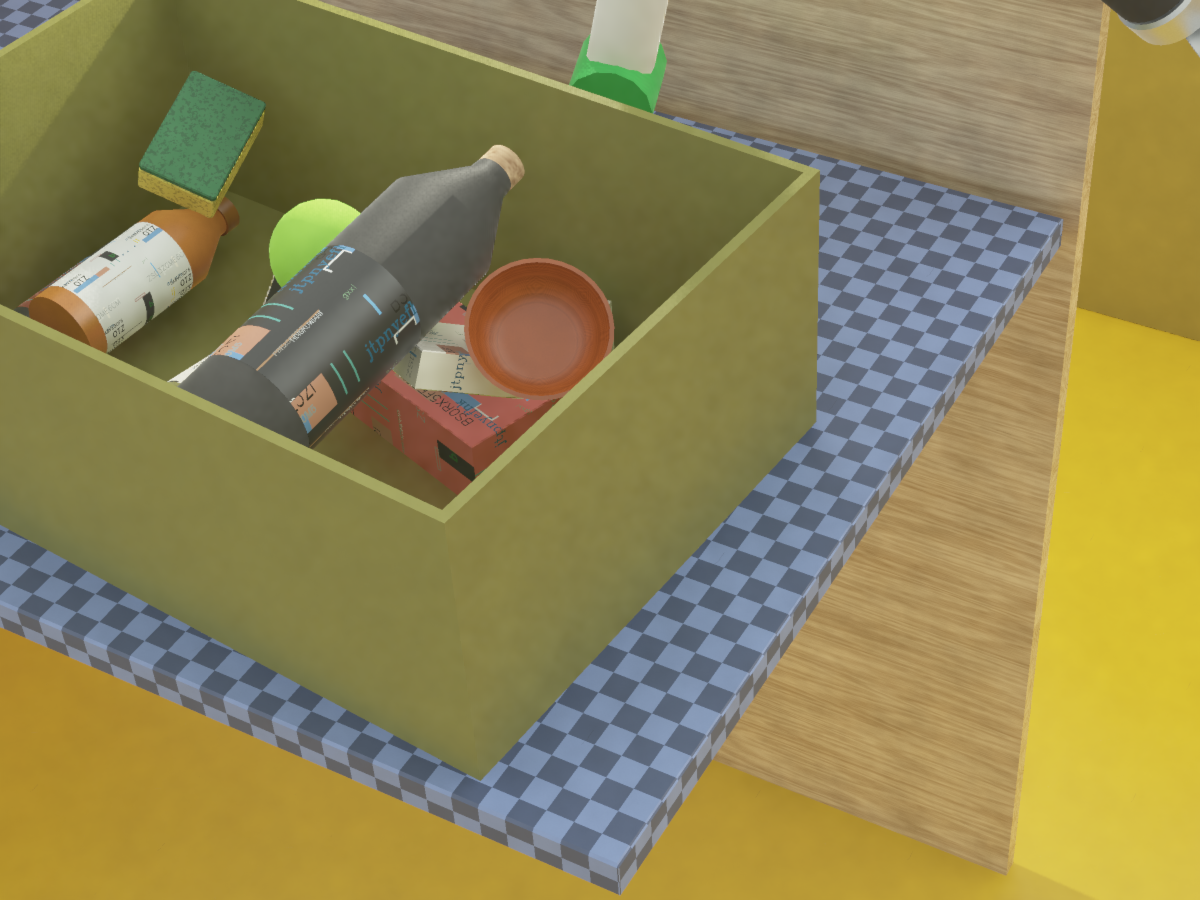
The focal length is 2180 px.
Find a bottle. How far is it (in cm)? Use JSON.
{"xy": [361, 302], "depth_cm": 138.9}
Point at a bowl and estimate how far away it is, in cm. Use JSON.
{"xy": [538, 328], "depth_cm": 146.9}
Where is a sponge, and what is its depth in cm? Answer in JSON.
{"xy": [201, 144], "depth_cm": 165.9}
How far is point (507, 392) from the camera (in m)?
1.428
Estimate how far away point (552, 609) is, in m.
1.347
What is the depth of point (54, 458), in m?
1.439
